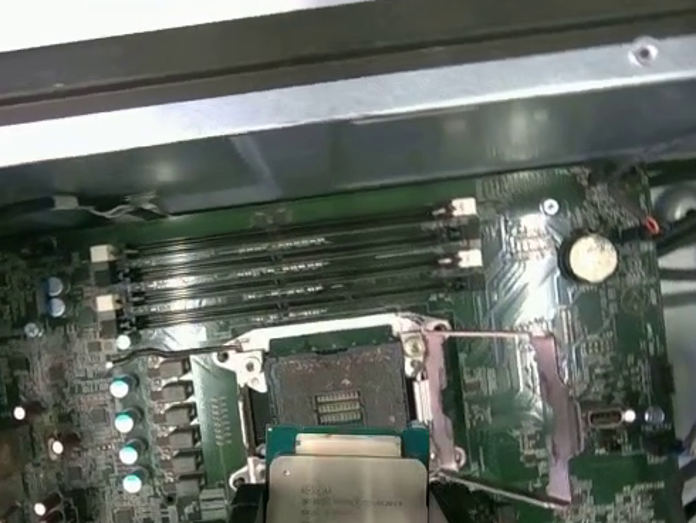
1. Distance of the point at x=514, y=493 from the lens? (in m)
Maybe 0.248 metres.
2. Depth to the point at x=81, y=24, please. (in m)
It's roughly 0.094 metres from the lens.
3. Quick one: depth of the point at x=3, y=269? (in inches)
Roughly 9.5 inches.
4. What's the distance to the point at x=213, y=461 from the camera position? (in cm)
The point at x=213, y=461 sits about 24.3 centimetres away.
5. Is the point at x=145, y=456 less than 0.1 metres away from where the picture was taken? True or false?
false
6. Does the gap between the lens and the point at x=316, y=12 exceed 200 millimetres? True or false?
false
